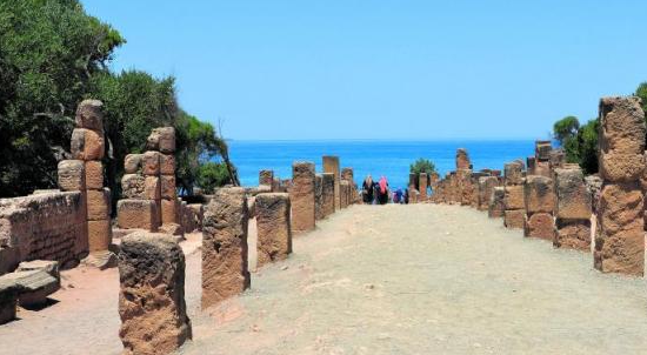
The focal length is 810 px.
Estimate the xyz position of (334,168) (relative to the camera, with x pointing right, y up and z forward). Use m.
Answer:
(0.44, 0.34, 31.18)

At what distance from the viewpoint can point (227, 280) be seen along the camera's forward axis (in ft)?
36.7

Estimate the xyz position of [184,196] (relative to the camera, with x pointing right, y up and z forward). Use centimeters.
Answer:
(-606, -85, 3579)

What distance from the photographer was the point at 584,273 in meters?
12.3

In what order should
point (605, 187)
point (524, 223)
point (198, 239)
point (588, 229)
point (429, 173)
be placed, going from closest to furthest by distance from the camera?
point (605, 187) → point (588, 229) → point (524, 223) → point (198, 239) → point (429, 173)

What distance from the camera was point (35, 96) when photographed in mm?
25297

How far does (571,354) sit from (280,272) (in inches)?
248

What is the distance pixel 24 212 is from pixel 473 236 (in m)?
9.13

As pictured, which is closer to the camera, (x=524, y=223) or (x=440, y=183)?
(x=524, y=223)

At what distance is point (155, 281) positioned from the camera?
8770 millimetres

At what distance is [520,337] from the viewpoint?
8.43 meters

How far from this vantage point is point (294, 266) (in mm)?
13659

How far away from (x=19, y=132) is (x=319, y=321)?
63.9 feet

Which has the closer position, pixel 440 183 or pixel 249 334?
pixel 249 334

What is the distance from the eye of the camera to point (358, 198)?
130 ft

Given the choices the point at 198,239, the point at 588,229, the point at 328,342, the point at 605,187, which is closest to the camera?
the point at 328,342

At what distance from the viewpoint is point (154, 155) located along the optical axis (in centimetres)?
2160

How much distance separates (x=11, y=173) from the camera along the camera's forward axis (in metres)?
26.1

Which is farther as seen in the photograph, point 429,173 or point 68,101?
point 429,173

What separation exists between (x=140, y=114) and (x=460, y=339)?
85.7ft

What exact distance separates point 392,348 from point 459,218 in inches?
622

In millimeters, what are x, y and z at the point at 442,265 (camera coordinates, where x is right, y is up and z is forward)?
(1929, -1417, 12916)

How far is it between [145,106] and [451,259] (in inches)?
866
